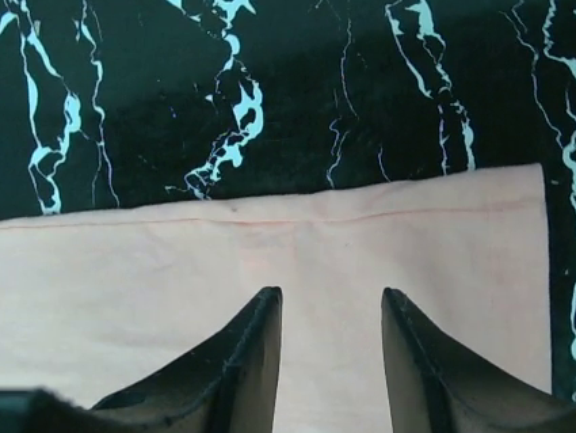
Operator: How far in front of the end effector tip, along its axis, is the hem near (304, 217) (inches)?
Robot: Approximately 3.5 inches
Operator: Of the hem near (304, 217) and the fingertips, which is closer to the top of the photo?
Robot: The hem near (304, 217)
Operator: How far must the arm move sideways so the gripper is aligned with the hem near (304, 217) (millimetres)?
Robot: 13 millimetres to the left
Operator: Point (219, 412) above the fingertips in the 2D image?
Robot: No
